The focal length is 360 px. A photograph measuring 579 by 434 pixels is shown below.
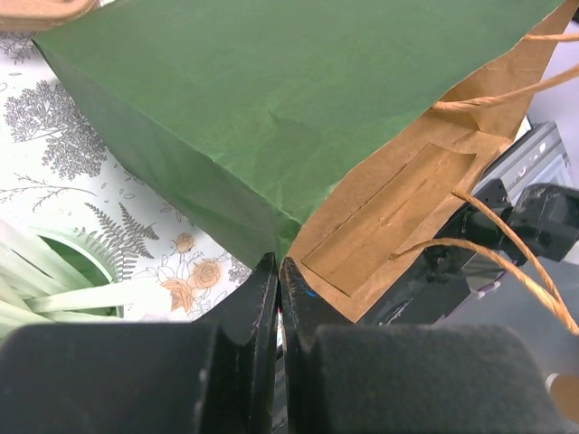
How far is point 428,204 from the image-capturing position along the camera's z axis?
244 millimetres

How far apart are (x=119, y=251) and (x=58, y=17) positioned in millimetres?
193

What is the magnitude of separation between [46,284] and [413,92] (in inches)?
8.77

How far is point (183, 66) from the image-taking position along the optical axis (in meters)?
0.170

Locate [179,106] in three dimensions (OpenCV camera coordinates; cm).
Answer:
(-4.4, -4.9, 15.2)

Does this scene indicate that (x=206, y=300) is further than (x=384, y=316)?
No

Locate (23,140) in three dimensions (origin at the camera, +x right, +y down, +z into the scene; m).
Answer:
(-0.220, -0.068, 0.299)

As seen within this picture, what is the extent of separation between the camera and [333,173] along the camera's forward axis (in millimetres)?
111

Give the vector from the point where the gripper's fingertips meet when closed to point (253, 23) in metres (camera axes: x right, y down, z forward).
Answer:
(-0.013, -0.118, 0.030)

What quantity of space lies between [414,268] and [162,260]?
333 millimetres

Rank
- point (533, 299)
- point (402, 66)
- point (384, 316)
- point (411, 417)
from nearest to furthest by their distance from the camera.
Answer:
point (411, 417) → point (402, 66) → point (384, 316) → point (533, 299)

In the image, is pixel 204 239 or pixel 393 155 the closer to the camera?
pixel 393 155

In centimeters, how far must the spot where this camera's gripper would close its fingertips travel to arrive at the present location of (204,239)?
22.8

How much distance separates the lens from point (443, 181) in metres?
0.249

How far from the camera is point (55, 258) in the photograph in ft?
0.638

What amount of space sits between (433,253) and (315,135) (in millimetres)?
425

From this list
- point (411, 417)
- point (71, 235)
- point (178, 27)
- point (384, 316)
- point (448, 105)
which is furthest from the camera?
point (384, 316)

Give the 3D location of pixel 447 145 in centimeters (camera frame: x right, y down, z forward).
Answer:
(12.3, -5.6, 26.3)

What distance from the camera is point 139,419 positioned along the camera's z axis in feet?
0.091

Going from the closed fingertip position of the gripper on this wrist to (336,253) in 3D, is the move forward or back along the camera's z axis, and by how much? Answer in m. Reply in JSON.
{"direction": "forward", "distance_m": 0.078}

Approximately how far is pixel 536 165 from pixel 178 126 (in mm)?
679

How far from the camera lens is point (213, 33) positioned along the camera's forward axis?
181mm

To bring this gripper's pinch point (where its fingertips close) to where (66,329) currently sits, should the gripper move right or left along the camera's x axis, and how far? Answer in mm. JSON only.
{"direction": "left", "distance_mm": 19}

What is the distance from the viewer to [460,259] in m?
0.513

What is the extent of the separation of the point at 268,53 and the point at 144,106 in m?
0.061

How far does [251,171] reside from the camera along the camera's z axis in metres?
0.121

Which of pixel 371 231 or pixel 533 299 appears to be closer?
pixel 371 231
